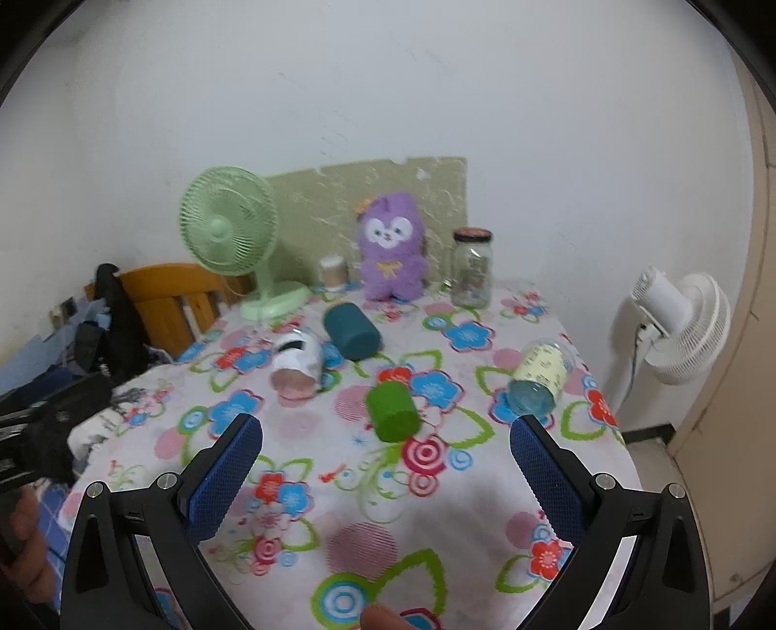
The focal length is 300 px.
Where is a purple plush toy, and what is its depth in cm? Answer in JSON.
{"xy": [394, 267], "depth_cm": 56.2}
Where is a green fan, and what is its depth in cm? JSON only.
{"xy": [227, 219], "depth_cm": 44.1}
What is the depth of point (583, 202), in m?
0.52
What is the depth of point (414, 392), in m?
0.37
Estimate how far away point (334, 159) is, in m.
0.56
